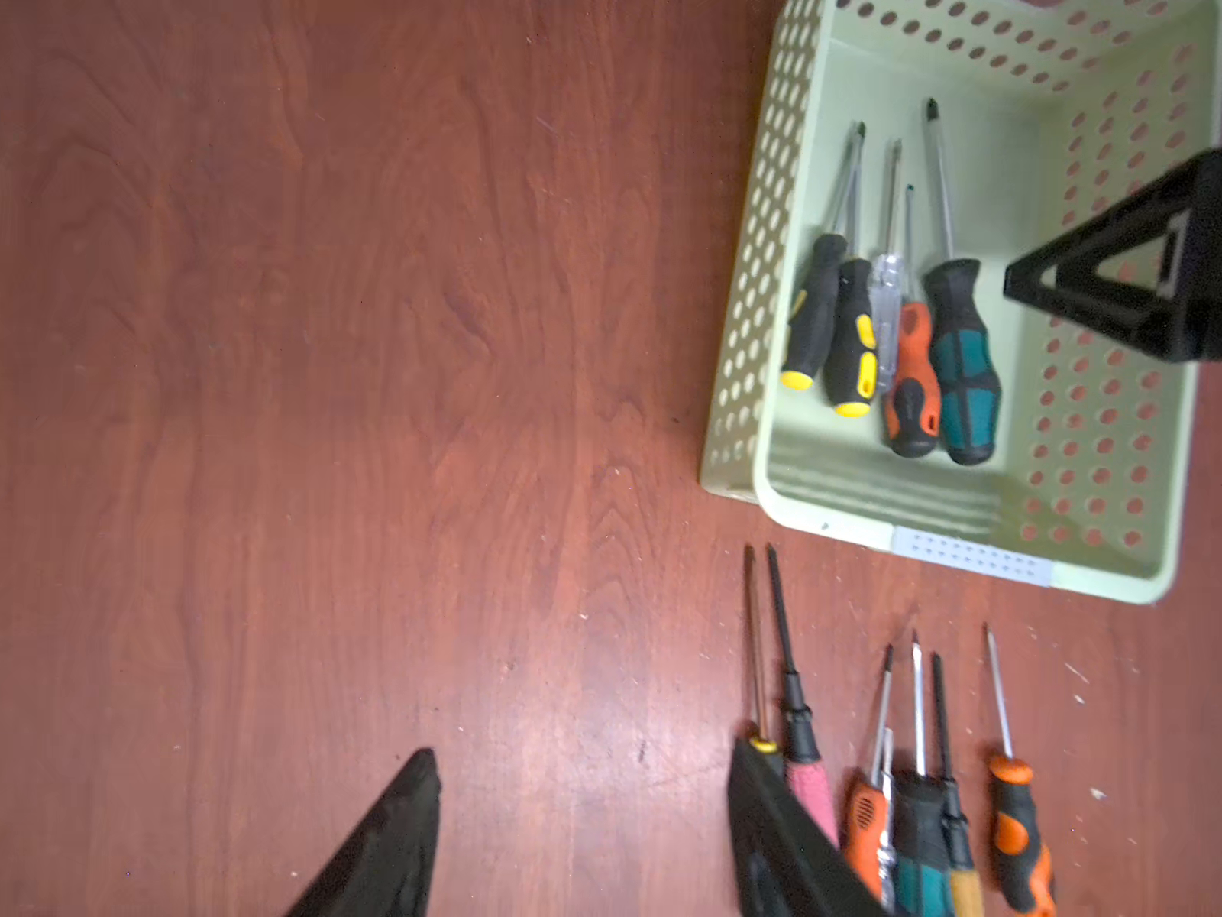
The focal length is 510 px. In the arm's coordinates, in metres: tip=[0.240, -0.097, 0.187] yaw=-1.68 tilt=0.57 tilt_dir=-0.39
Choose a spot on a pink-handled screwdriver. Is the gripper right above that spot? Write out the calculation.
Pink-handled screwdriver: at (806, 762)
Spot straight below the gripper: (532, 595)
Error right in the picture ~ 0.144 m
Error up in the picture ~ -0.084 m
Picture right, in the arm's axes = (cos(yaw), sin(yaw)) = (cos(-1.68), sin(-1.68)) = (-0.109, -0.994)
Picture up, in the arm's axes = (-sin(yaw), cos(yaw)) = (0.994, -0.109)
Move = error right * picture right + error up * picture up = 0.144 * (-0.109, -0.994) + (-0.084) * (0.994, -0.109) = (-0.099, -0.134) m
Goal = tip + move = (0.240, -0.097) + (-0.099, -0.134) = (0.141, -0.231) m
Length of the move = sqrt((-0.099)**2 + (-0.134)**2) = 0.167 m
Lined up (within 0.02 m)? 0.167 >= 0.02, so no
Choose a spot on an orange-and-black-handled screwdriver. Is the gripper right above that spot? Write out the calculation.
Orange-and-black-handled screwdriver: at (1019, 851)
Spot straight below the gripper: (532, 595)
Error right in the picture ~ 0.271 m
Error up in the picture ~ -0.138 m
Picture right, in the arm's axes = (cos(yaw), sin(yaw)) = (cos(-1.68), sin(-1.68)) = (-0.109, -0.994)
Picture up, in the arm's axes = (-sin(yaw), cos(yaw)) = (0.994, -0.109)
Move = error right * picture right + error up * picture up = 0.271 * (-0.109, -0.994) + (-0.138) * (0.994, -0.109) = (-0.167, -0.254) m
Goal = tip + move = (0.240, -0.097) + (-0.167, -0.254) = (0.073, -0.351) m
Length of the move = sqrt((-0.167)**2 + (-0.254)**2) = 0.304 m
Lined up (within 0.02 m)? 0.304 >= 0.02, so no
